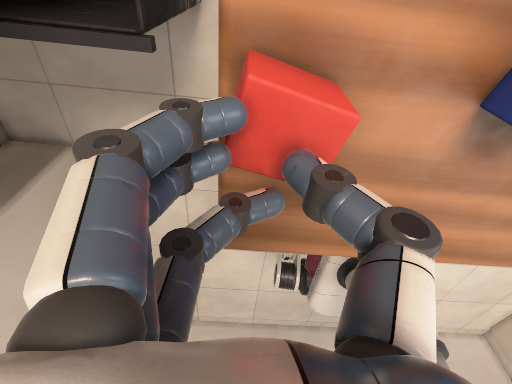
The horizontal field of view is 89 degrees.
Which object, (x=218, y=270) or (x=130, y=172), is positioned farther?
(x=218, y=270)

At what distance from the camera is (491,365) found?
2.13 m

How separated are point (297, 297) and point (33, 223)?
1.62 meters

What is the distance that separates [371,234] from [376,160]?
0.416 ft

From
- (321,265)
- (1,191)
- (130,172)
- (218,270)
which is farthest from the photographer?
(218,270)

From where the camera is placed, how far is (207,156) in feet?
0.39

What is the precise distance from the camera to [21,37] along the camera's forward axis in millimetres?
386

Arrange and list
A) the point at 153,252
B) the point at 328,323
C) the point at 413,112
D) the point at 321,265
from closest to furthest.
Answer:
the point at 413,112, the point at 321,265, the point at 153,252, the point at 328,323

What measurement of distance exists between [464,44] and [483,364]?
302.4cm

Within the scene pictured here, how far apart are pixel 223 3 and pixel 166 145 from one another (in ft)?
0.34

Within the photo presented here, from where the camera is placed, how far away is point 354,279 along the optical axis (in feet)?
0.27

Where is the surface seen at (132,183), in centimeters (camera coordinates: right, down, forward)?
(-3.1, -0.2, 6.6)

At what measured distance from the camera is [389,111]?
0.18 metres

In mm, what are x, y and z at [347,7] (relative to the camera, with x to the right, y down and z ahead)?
(49, -99, 140)

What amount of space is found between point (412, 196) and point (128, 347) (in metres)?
0.24

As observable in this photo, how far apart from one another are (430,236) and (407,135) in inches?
4.97

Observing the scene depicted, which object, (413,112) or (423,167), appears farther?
(423,167)

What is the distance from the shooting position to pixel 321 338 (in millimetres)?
2163

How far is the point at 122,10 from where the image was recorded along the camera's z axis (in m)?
0.50

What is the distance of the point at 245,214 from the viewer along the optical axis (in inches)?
4.95

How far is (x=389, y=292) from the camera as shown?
0.07 meters

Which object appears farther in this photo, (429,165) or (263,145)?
(429,165)

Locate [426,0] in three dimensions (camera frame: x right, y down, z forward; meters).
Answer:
(0.090, -0.101, 0.138)
